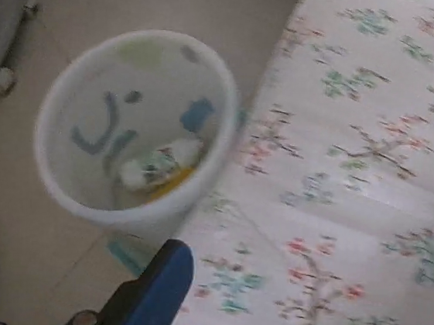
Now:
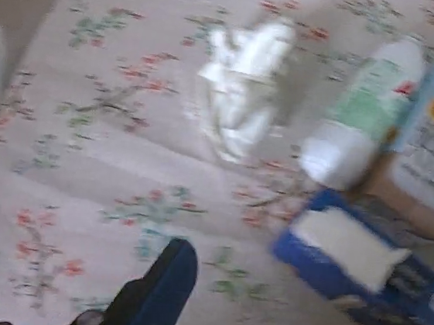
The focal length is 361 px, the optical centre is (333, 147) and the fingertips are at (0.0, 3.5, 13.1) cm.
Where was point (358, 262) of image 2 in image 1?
out of view
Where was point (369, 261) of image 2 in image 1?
out of view
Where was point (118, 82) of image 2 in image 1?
[382, 136]
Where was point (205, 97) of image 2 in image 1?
out of view
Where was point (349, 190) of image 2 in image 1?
out of view
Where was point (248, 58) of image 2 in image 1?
out of view
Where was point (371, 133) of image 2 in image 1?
out of view
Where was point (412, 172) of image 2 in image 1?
out of view
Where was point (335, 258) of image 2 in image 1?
out of view
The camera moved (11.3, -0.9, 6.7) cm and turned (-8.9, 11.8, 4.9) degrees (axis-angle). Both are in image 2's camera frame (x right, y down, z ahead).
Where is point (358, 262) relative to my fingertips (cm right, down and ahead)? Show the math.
Match in image 1: out of view, so can't triangulate
Depth by eye: about 13.6 cm
Right of the camera: about 1.0 cm
Down from the camera: about 4.5 cm
Offset = (right, down, depth) - fingertips = (1.0, 4.5, 13.6) - (0.0, 3.5, 13.1) = (1.0, 1.0, 0.5) cm
Between the fingers? maybe
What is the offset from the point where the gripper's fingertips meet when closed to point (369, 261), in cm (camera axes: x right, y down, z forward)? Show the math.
Match in image 1: out of view, so can't triangulate
Depth by eye: about 13.7 cm
Right of the camera: about 1.4 cm
Down from the camera: about 4.5 cm
Offset = (right, down, depth) - fingertips = (1.4, 4.5, 13.7) - (0.0, 3.5, 13.1) = (1.4, 1.0, 0.6) cm
Between the fingers? maybe
